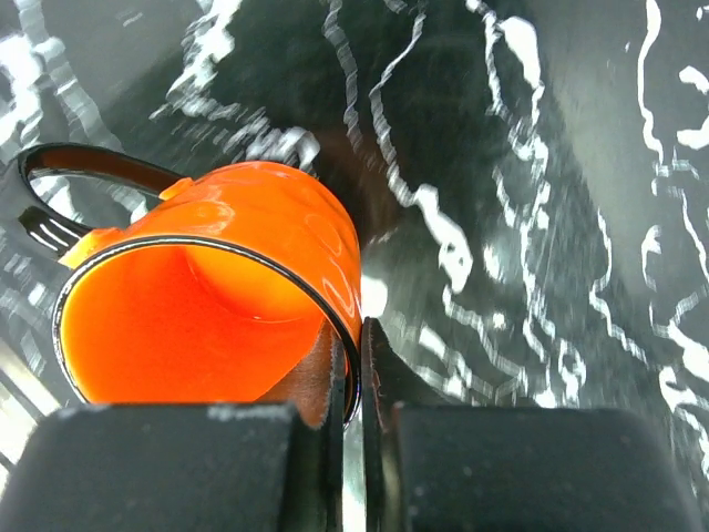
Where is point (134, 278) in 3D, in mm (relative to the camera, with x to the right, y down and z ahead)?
(-74, 3, 143)

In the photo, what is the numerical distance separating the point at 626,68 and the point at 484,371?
5.96 inches

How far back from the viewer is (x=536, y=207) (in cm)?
19.1

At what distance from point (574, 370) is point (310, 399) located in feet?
0.61

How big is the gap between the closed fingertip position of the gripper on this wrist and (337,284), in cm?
3.1

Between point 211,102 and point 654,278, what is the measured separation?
8.52 inches

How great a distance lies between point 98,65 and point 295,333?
15.3cm

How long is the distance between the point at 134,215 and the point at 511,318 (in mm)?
201

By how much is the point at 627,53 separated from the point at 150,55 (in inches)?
7.75

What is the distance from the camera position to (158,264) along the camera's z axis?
15.5 cm

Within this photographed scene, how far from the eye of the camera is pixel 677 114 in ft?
0.55

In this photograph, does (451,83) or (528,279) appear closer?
(451,83)

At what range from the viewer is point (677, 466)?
0.772 feet

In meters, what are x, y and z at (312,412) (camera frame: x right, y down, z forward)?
(-0.008, 0.024, 0.072)

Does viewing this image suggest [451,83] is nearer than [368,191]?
Yes

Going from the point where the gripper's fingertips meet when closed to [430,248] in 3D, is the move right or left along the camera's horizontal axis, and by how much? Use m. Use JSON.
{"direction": "right", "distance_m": 0.036}

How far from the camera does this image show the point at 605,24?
0.523ft

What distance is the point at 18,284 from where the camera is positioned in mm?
258

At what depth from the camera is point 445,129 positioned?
184 mm

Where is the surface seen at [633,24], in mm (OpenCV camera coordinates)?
(101, -91, 158)

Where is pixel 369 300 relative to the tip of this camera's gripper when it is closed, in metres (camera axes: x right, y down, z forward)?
(0.007, -0.004, 0.074)

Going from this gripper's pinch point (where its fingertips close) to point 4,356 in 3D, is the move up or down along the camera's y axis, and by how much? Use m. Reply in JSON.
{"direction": "down", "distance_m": 0.038}

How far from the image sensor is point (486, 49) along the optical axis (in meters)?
0.17

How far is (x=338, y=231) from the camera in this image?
0.15 m

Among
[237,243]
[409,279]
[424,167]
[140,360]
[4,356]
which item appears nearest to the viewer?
[237,243]

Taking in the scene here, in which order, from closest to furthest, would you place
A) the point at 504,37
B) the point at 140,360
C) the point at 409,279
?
1. the point at 140,360
2. the point at 504,37
3. the point at 409,279
